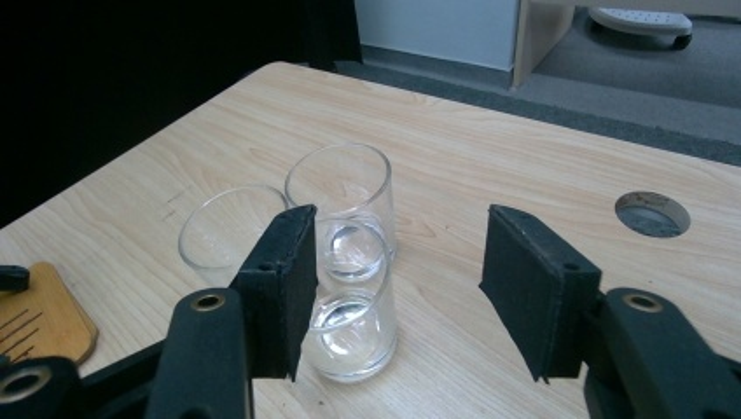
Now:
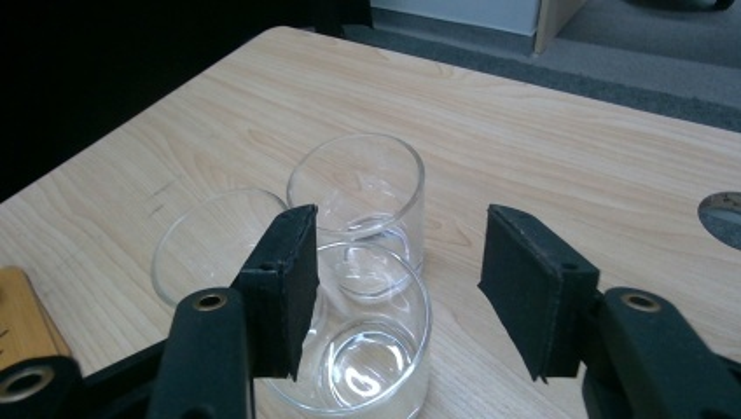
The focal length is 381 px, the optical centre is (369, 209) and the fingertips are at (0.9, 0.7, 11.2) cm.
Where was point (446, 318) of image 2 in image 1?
[413, 292]
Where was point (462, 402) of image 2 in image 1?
[422, 352]
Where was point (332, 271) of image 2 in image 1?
[322, 258]
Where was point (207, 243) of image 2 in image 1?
[214, 238]
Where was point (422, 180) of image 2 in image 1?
[388, 179]
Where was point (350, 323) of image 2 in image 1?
[334, 296]
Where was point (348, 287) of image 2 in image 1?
[333, 269]
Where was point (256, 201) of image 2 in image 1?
[259, 197]
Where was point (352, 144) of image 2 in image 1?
[337, 157]
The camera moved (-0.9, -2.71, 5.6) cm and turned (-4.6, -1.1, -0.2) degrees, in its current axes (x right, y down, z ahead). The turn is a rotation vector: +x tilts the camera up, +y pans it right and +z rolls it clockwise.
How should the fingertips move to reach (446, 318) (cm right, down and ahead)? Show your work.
In image 1: (413, 292)
Lens distortion: small
Corrected for the turn = (413, 292) rotated by (4.6, 1.1, 0.2) degrees = (420, 261)
Parallax in y = 261 − 318 = -57 px
Pixels from centre = 261 − 209 = 52 px
Depth = (focal length × move down − pixels from centre × move ahead) ÷ parallax = (381 × (-2.71) − 52 × 5.6) ÷ (-57) = (-1032.51 − 291.2) ÷ (-57) = -1323.71 ÷ (-57) = 23.2 cm
Right of the camera = (x − centre x) × depth ÷ focal length = (446 − 369) × 23.2 ÷ 381 = 4.7 cm
Down from the camera = (y − centre y) × depth ÷ focal length = (318 − 209) × 23.2 ÷ 381 = 6.6 cm
From the fingertips = (right, down, depth) − fingertips = (4.7, 6.6, 23.2) − (0.9, 0.7, 11.2) = (3.8, 5.9, 12.0) cm
Would closing now pinch that exact spot? no
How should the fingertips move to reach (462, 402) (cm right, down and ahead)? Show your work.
In image 1: (422, 352)
Lens distortion: small
Corrected for the turn = (422, 352) rotated by (4.6, 1.1, 0.2) degrees = (428, 319)
Parallax in y = 319 − 402 = -83 px
Pixels from centre = 319 − 209 = 110 px
Depth = (focal length × move down − pixels from centre × move ahead) ÷ parallax = (381 × (-2.71) − 110 × 5.6) ÷ (-83) = (-1032.51 − 616) ÷ (-83) = -1648.51 ÷ (-83) = 19.9 cm
Right of the camera = (x − centre x) × depth ÷ focal length = (462 − 369) × 19.9 ÷ 381 = 4.9 cm
Down from the camera = (y − centre y) × depth ÷ focal length = (402 − 209) × 19.9 ÷ 381 = 10.1 cm
From the fingertips = (right, down, depth) − fingertips = (4.9, 10.1, 19.9) − (0.9, 0.7, 11.2) = (4.0, 9.4, 8.7) cm
Would closing now pinch that exact spot? no
